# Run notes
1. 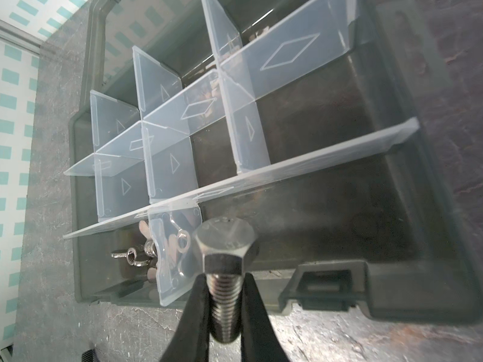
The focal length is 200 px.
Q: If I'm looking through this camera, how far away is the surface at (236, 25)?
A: roughly 0.16 metres
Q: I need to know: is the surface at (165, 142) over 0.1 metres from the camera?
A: yes
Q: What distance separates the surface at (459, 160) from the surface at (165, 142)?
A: roughly 0.18 metres
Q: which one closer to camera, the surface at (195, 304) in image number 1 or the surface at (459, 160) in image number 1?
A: the surface at (195, 304) in image number 1
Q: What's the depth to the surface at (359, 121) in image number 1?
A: roughly 0.13 metres
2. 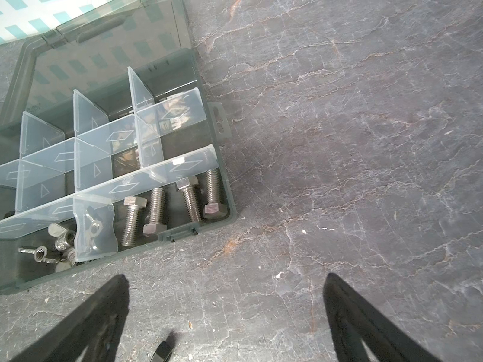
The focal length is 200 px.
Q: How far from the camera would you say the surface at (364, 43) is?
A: roughly 0.26 metres
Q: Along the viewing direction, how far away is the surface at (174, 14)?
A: roughly 0.31 metres
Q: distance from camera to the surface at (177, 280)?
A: roughly 0.22 metres
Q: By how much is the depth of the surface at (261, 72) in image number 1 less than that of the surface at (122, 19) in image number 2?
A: 0.19 metres
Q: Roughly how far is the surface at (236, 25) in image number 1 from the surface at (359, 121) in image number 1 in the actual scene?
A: roughly 0.11 metres
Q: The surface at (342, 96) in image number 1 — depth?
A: roughly 0.14 metres
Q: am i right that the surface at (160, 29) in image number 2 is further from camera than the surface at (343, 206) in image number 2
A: yes
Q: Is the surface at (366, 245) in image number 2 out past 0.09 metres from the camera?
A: yes
